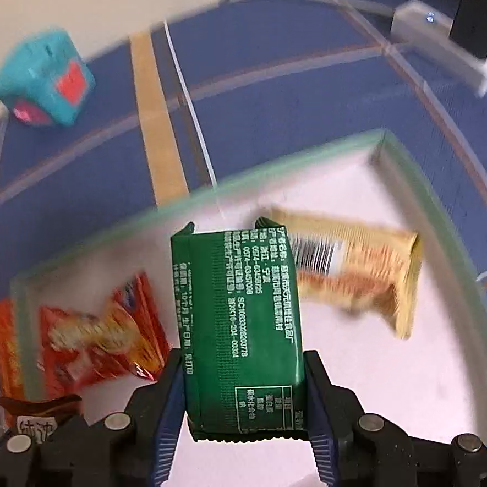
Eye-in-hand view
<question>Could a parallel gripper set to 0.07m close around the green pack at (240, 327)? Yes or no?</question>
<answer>yes</answer>
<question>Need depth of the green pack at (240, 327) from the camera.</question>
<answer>Approximately 0.103m.</answer>
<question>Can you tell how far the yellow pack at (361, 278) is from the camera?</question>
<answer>It's roughly 0.161m from the lens.</answer>
